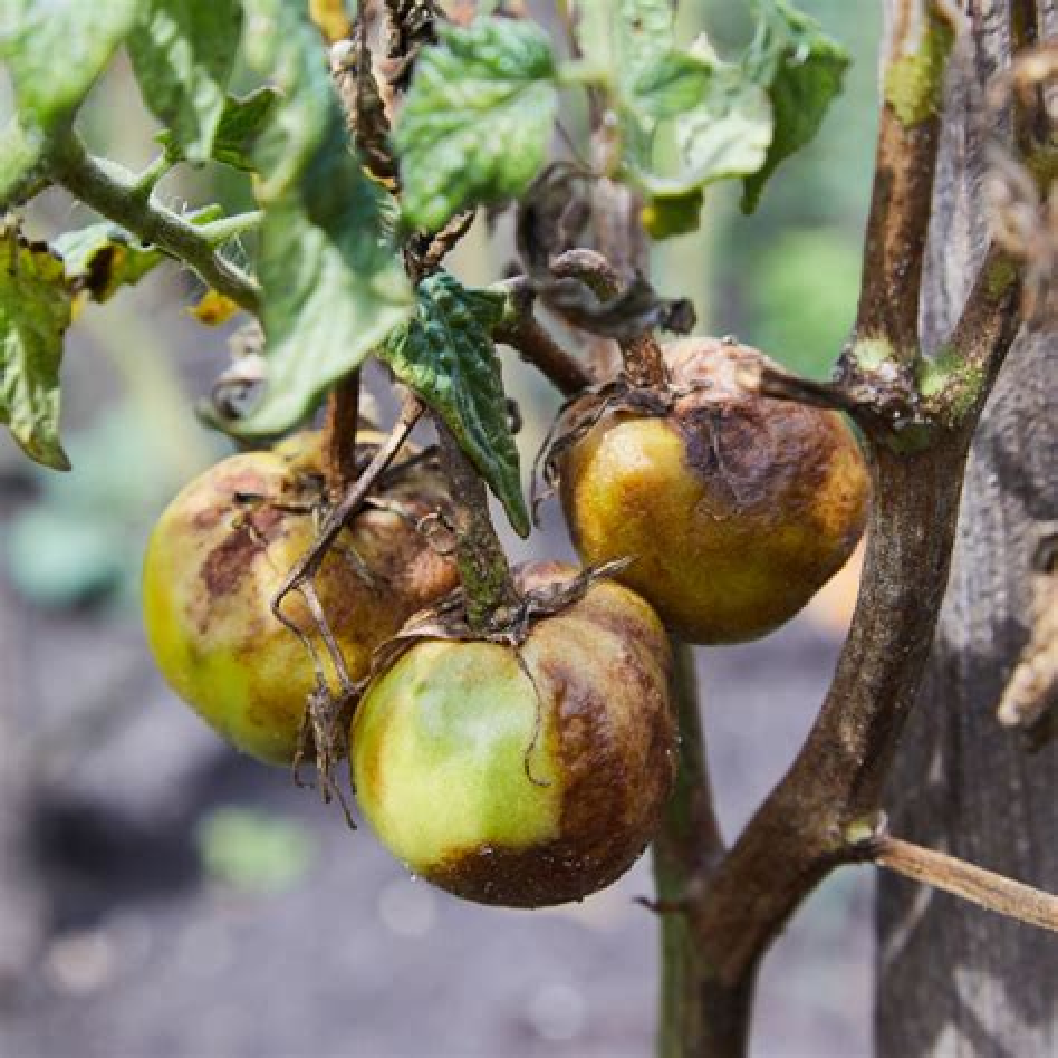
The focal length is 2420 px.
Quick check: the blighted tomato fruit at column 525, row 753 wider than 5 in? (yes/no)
No
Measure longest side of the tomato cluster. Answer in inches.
4.9
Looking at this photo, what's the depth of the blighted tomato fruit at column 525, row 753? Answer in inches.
16.1
